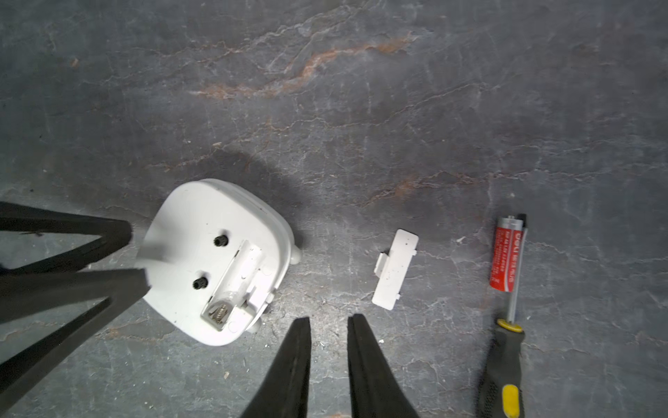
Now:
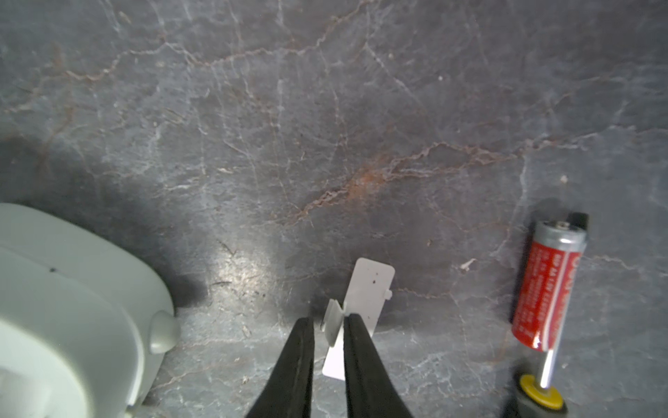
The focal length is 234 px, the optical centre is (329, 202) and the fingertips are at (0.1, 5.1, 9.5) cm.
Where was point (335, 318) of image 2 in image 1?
[382, 264]
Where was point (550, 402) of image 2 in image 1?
[514, 328]
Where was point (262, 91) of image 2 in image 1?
[357, 140]
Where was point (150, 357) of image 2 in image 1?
[287, 266]
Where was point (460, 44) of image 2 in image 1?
[453, 126]
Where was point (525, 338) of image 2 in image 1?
[495, 284]
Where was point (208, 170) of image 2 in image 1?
[325, 175]
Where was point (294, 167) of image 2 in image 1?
[368, 177]
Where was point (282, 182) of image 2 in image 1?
[361, 184]
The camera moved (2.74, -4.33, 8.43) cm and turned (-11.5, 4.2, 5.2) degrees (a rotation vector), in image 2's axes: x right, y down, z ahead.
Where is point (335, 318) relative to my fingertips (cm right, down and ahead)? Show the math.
Same point in image 1: (382, 264)
Lens distortion: small
Without the rotation = (382, 264) rotated by (11.5, -4.2, -5.2) degrees = (366, 211)
Parallax in y = 211 - 318 = -107 px
Pixels from centre = 211 - 202 = 9 px
Depth = (focal length × move down - pixels from centre × move ahead) / parallax = (234 × (-4.33) - 9 × 8.43) / (-107) = (-1013.22 - 75.87) / (-107) = -1089.09 / (-107) = 10.2 cm
Right of the camera ≈ 0.3 cm
Down from the camera ≈ 4.7 cm
Offset = (right, down, depth) - fingertips = (0.3, 4.7, 10.2) - (0.1, 5.1, 9.5) = (0.2, -0.4, 0.7) cm
Between the fingers? maybe
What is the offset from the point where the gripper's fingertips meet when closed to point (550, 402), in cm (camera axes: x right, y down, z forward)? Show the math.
Same point in image 1: (514, 328)
Lens distortion: small
Without the rotation = (514, 328) rotated by (11.5, -4.2, -5.2) degrees = (483, 254)
Parallax in y = 254 - 402 = -148 px
Pixels from centre = 254 - 202 = 52 px
Depth = (focal length × move down - pixels from centre × move ahead) / parallax = (234 × (-4.33) - 52 × 8.43) / (-148) = (-1013.22 - 438.36) / (-148) = -1451.58 / (-148) = 9.8 cm
Right of the camera ≈ 9.3 cm
Down from the camera ≈ 7.8 cm
Offset = (right, down, depth) - fingertips = (9.3, 7.8, 9.8) - (0.1, 5.1, 9.5) = (9.2, 2.7, 0.3) cm
Between the fingers? no
